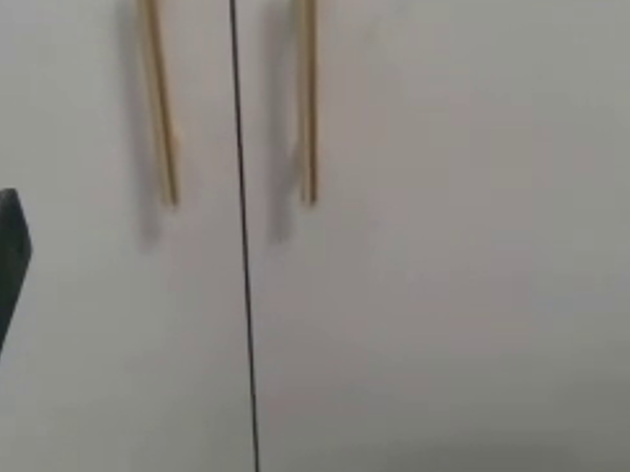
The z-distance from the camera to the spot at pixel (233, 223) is 50 cm.
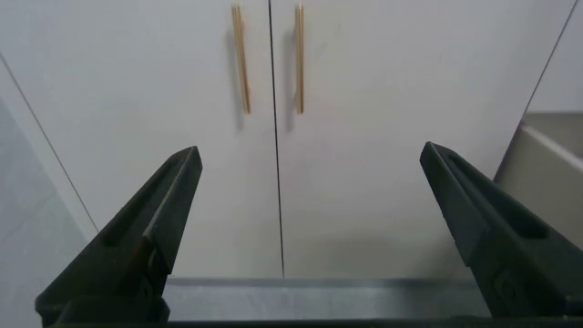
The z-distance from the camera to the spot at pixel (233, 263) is 67 cm.
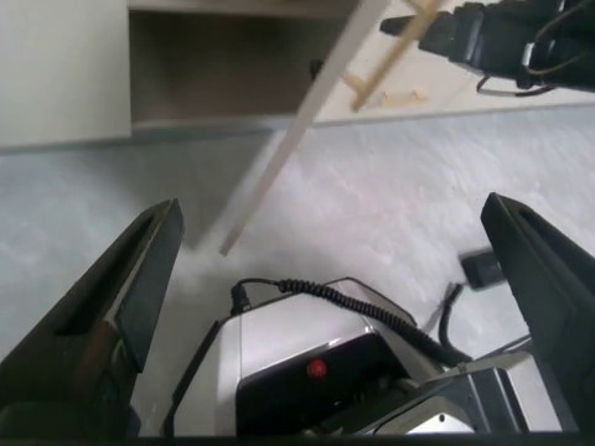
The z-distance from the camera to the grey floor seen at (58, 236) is 77 cm.
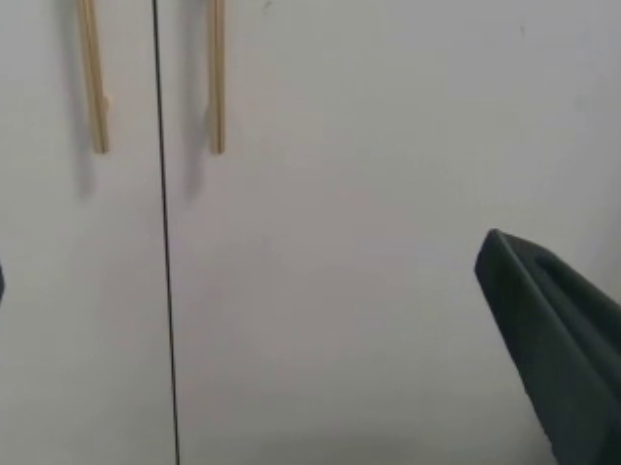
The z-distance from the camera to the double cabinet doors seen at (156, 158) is 44 cm.
